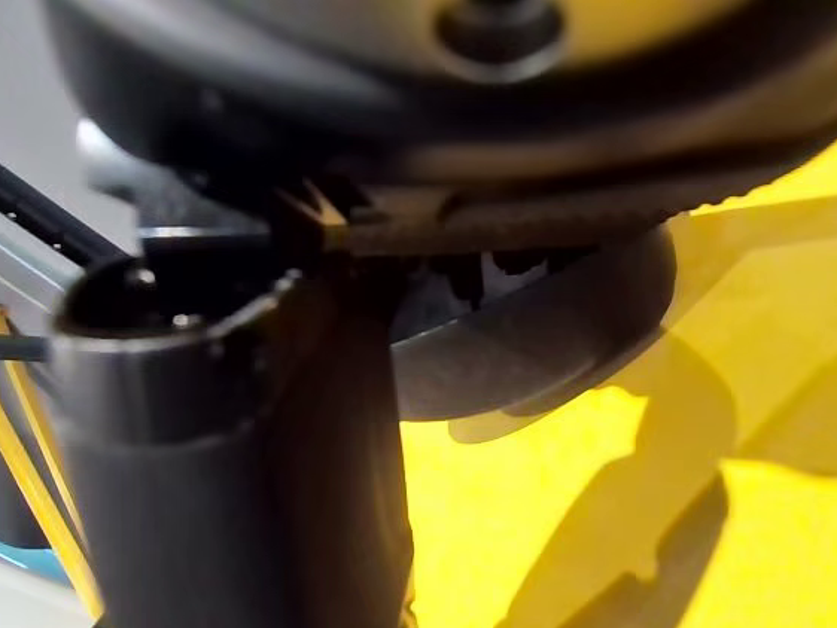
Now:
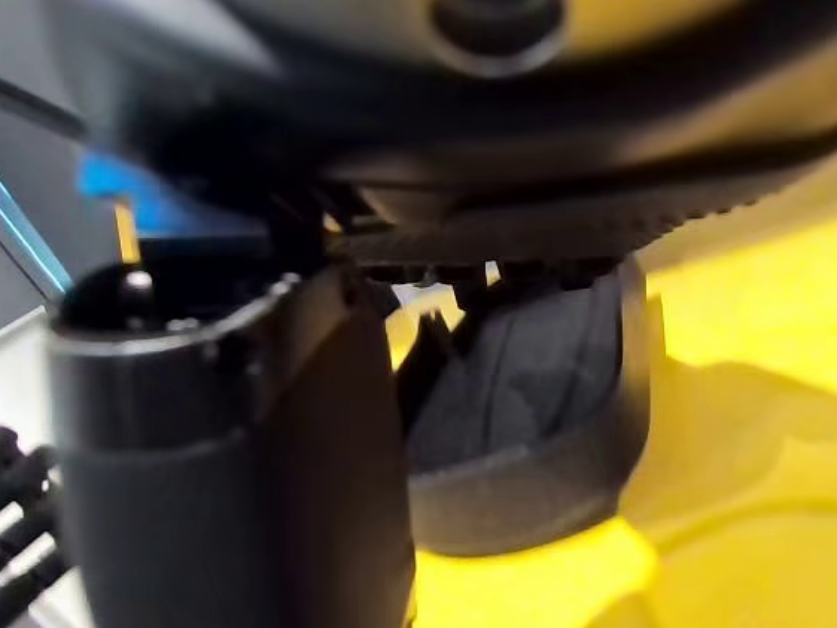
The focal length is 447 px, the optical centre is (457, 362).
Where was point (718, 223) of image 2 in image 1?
hidden
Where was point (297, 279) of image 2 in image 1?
on the gripper
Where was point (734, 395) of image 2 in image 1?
hidden
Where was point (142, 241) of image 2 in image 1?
on the gripper
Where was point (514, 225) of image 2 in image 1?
on the gripper
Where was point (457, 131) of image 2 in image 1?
on the gripper
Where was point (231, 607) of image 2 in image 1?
on the gripper
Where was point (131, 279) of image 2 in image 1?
on the gripper
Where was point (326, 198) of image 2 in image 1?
on the gripper
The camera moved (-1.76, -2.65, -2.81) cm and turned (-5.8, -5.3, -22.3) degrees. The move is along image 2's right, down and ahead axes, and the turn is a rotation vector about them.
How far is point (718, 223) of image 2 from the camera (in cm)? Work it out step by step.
Same point in image 1: hidden, so can't triangulate
Estimated depth ≈ 29.5 cm
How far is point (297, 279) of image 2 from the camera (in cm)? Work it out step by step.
Same point in image 1: it moves with the camera, so can't triangulate
Estimated depth ≈ 4.9 cm
